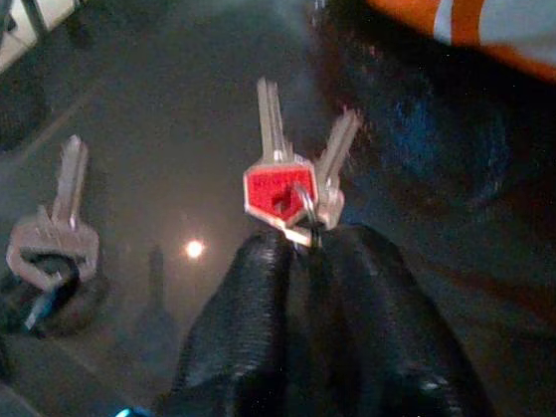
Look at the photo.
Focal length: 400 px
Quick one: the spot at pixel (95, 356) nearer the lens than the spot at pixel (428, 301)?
no
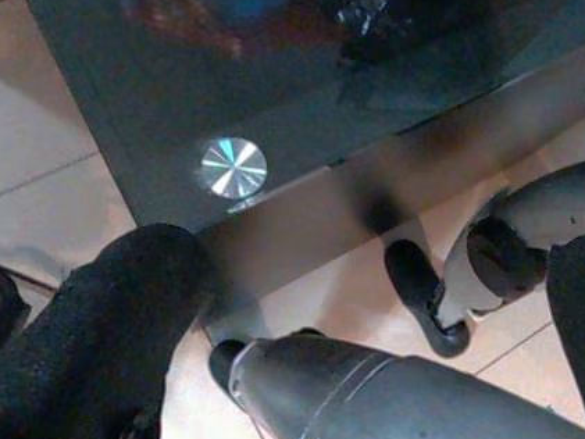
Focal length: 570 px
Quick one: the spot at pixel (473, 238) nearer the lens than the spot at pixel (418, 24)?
no
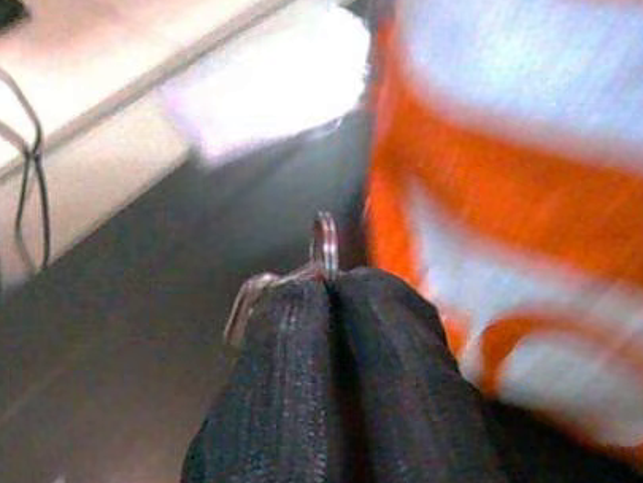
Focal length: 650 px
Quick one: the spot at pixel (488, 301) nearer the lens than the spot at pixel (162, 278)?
yes
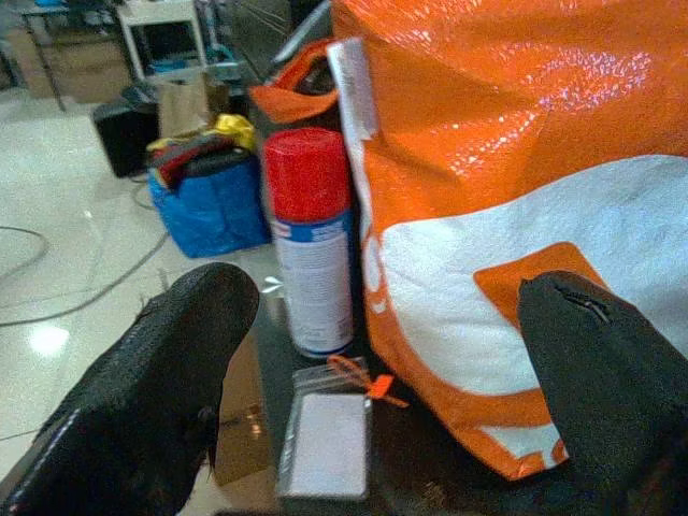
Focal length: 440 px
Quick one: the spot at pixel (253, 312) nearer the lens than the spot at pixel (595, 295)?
no
